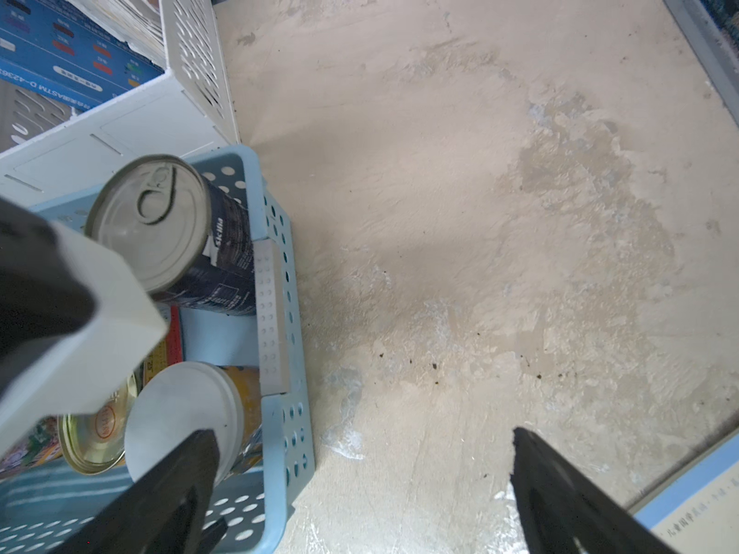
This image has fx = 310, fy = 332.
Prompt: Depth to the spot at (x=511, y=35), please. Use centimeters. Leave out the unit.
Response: 28.1

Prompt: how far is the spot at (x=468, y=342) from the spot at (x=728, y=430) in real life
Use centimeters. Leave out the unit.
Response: 15.1

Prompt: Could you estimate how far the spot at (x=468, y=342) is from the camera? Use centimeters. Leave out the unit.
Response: 22.5

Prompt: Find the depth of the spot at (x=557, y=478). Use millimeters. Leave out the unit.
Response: 77

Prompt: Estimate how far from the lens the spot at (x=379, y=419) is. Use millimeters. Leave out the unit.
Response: 223

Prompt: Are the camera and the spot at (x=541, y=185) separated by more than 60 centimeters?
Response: No

